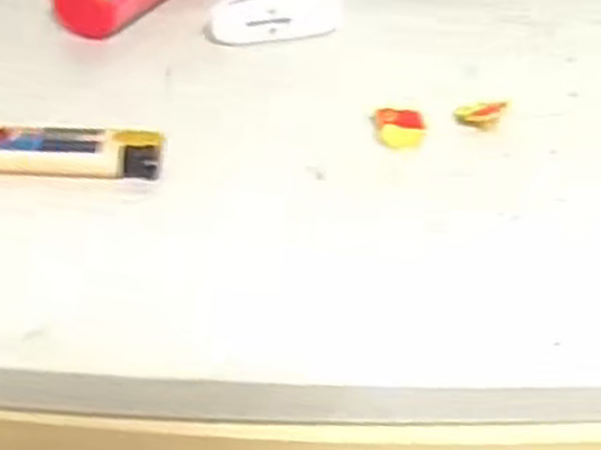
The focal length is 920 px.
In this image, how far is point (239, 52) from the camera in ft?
1.490

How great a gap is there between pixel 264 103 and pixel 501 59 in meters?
0.123

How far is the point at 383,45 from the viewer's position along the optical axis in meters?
0.460

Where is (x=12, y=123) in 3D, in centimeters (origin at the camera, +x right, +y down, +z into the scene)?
(-11.6, -4.1, 39.3)

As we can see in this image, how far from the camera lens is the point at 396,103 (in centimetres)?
42.0

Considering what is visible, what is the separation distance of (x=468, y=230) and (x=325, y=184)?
61 mm

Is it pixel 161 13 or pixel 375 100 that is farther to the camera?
pixel 161 13

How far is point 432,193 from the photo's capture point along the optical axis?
0.382 meters

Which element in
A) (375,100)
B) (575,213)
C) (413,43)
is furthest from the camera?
(413,43)

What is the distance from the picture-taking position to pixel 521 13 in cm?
50.5

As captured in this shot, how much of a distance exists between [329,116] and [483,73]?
84 mm

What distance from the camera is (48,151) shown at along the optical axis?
0.373 m

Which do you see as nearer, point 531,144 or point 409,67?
point 531,144

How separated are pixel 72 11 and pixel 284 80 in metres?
0.106

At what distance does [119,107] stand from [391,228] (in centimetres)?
13.2

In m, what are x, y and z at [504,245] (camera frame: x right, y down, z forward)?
(0.083, 0.008, 0.371)

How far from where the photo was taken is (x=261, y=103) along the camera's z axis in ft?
1.363

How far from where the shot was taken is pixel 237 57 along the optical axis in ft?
1.481

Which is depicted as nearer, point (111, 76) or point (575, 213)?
point (575, 213)

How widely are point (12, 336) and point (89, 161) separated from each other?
0.278 feet

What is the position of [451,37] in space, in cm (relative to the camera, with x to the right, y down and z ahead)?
(7.7, -9.5, 47.2)

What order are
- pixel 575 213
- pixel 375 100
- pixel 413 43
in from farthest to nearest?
pixel 413 43 > pixel 375 100 > pixel 575 213

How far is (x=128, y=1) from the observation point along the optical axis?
0.459 meters
